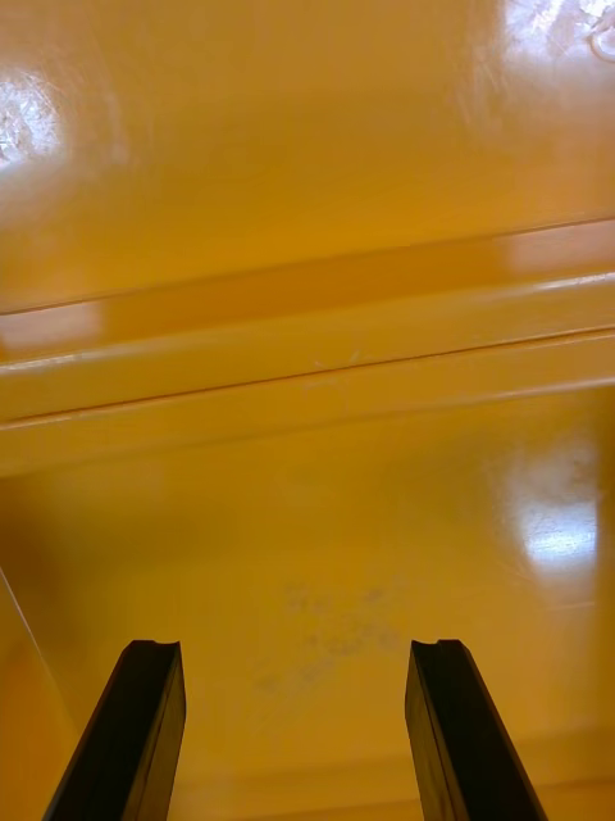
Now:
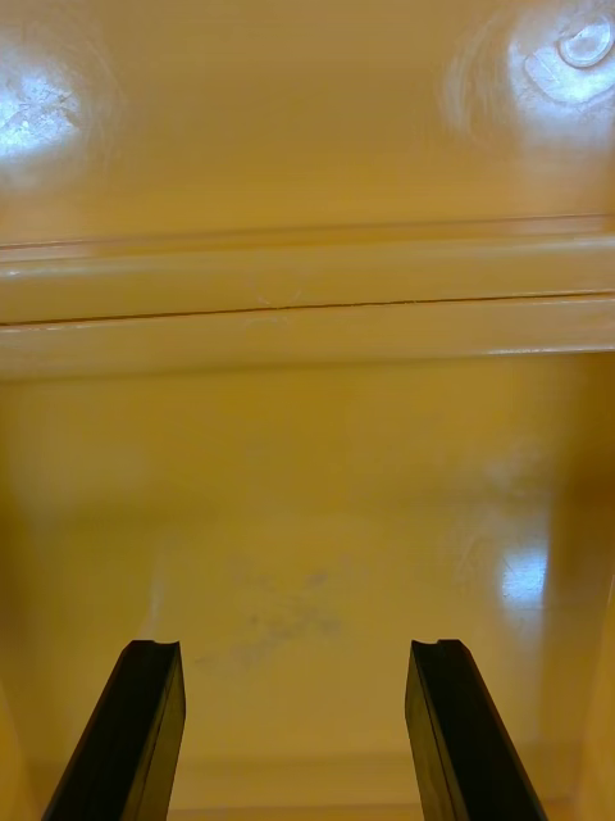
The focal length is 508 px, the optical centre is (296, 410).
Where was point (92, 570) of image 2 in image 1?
[149, 608]
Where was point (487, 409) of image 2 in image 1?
[531, 420]
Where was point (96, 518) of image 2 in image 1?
[148, 560]
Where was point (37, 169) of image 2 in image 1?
[54, 230]
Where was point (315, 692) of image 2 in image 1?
[375, 699]
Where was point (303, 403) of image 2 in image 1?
[344, 432]
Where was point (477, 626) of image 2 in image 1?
[531, 625]
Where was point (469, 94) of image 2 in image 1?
[497, 104]
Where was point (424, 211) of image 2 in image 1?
[456, 230]
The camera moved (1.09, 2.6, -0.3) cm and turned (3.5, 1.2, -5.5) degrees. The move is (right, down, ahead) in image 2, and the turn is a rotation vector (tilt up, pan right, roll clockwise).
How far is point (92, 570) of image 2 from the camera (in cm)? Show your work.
In image 1: (149, 608)
Lens distortion: small
With the camera's turn undone = (149, 608) rotated by (-3.5, -1.2, 5.5) degrees = (113, 630)
Disparity in y = 630 − 570 = 60 px
Pixels from centre = 630 − 410 = 220 px
Depth = (focal length × move down − pixels from centre × move ahead) / disparity = (508 × 2.6 − 220 × (-0.3)) / 60 = (1320.8 − (-66)) / 60 = 1386.8 / 60 = 23.1 cm
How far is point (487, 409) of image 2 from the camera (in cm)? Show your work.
In image 1: (531, 420)
Lens distortion: small
With the camera's turn undone = (531, 420) rotated by (-3.5, -1.2, 5.5) degrees = (516, 473)
Disparity in y = 473 − 409 = 64 px
Pixels from centre = 473 − 410 = 63 px
Depth = (focal length × move down − pixels from centre × move ahead) / disparity = (508 × 2.6 − 63 × (-0.3)) / 64 = (1320.8 − (-18.9)) / 64 = 1339.7 / 64 = 20.9 cm
